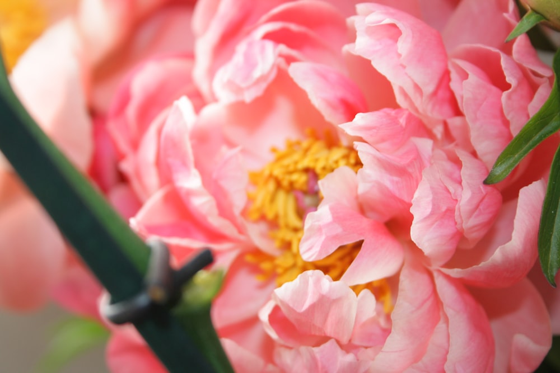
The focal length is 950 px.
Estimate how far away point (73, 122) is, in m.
0.307
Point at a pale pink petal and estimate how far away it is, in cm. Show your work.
Pixel: (60, 90)
Opposite edges: (43, 34), (81, 169)
Apparent size = √((81 − 43)² + (169 − 34)²) = 140 px
Physical size ≈ 4.6 cm
Distance from the camera = focal length × physical size ÷ apparent size = 950 × 4.6 ÷ 140 = 31.2 cm
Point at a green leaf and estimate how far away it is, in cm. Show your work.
Pixel: (526, 24)
Opposite edges: (505, 40), (540, 14)
Apparent size = √((540 − 505)² + (40 − 14)²) = 44 px
Physical size ≈ 1.1 cm
Distance from the camera = focal length × physical size ÷ apparent size = 950 × 1.1 ÷ 44 = 23.8 cm
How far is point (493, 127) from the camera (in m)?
0.241
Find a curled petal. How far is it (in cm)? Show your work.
Pixel: (406, 57)
Opposite edges: (362, 4), (453, 116)
Apparent size = √((453 − 362)² + (116 − 4)²) = 144 px
Physical size ≈ 3.7 cm
Distance from the camera = focal length × physical size ÷ apparent size = 950 × 3.7 ÷ 144 = 24.4 cm
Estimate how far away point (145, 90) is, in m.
0.297
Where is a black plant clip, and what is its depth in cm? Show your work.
Pixel: (157, 285)
Opposite edges: (112, 322), (208, 249)
Apparent size = √((208 − 112)² + (322 − 249)²) = 121 px
Physical size ≈ 2.6 cm
Distance from the camera = focal length × physical size ÷ apparent size = 950 × 2.6 ÷ 121 = 20.4 cm
